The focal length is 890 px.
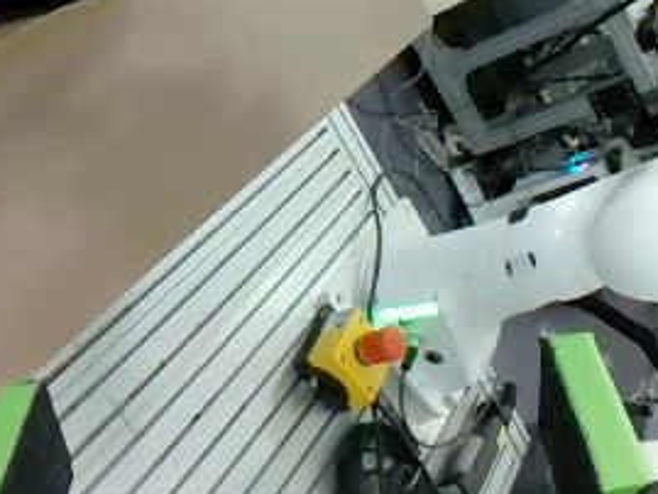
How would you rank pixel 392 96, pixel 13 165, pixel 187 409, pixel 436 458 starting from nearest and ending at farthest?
pixel 13 165
pixel 187 409
pixel 436 458
pixel 392 96

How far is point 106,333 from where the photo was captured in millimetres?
745

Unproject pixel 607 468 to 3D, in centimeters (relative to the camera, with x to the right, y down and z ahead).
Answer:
(3.7, 3.0, 11.2)

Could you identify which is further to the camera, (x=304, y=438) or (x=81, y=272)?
(x=304, y=438)

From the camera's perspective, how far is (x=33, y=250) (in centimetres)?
54.9

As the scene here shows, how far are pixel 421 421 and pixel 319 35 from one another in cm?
47.6

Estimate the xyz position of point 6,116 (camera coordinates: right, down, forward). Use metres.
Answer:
(-0.213, -0.083, 0.554)

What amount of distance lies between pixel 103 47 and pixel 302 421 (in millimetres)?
455

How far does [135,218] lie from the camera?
2.050 feet

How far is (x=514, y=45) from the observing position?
252.1 cm

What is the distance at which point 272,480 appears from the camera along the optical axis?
0.863 metres

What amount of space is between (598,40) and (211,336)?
2.058 m

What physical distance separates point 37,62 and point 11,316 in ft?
0.598

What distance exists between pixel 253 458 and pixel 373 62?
43.2cm

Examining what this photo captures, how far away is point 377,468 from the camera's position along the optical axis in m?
0.953

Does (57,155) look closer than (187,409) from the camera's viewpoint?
Yes

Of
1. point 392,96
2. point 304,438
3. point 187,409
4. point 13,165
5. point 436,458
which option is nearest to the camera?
point 13,165

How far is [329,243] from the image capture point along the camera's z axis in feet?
3.352

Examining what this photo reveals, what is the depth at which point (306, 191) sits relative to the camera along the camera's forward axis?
3.322 ft

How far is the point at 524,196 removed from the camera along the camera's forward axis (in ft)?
9.231

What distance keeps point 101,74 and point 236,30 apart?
0.174 metres

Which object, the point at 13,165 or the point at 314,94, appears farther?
the point at 314,94

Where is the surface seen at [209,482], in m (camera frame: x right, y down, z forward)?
(-0.108, 0.219, 0.797)
